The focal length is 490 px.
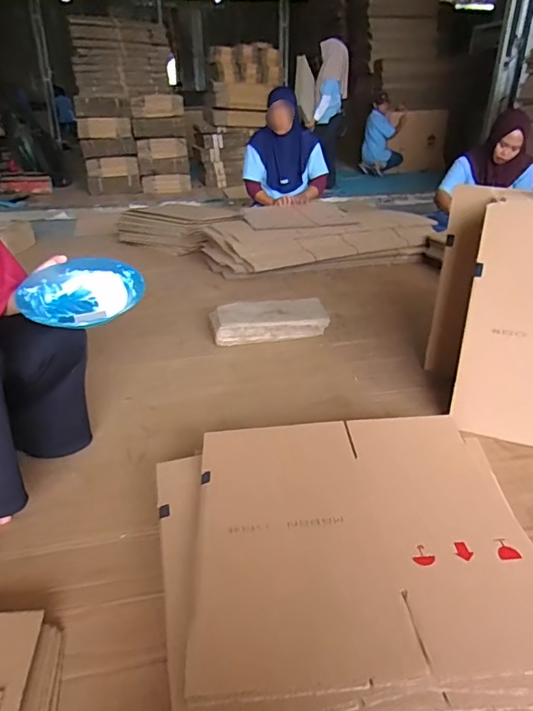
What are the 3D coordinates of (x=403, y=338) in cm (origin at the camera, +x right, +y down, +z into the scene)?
(42.5, -5.4, 152.3)

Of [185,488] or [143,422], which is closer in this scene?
[185,488]

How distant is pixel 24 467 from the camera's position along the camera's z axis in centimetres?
104.6

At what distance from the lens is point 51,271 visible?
0.918 m

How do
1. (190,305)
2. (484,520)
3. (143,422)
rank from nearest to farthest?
(484,520), (143,422), (190,305)

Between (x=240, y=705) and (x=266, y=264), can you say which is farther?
(x=266, y=264)

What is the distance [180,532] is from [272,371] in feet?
2.062

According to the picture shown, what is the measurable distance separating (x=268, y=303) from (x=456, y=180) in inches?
49.86

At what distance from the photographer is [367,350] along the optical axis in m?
1.502

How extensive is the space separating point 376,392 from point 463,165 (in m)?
1.517

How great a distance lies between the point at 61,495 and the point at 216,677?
529 millimetres

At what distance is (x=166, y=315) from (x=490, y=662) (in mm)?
1417

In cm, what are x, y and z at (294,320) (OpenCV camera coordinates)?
(8.9, -11.1, 155.0)

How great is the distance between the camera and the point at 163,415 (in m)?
1.229

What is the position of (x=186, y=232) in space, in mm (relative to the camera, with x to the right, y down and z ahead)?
(-395, -604, 2418)

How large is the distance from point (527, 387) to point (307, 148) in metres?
1.903

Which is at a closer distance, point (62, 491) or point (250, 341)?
point (62, 491)

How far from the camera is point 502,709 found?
63.2 cm

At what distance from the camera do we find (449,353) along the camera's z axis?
4.109 feet

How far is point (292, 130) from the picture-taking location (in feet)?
8.033

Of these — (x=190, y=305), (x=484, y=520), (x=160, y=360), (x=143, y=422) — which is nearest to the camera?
(x=484, y=520)

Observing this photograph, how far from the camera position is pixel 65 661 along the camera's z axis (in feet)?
2.327

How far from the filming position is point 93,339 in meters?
1.660
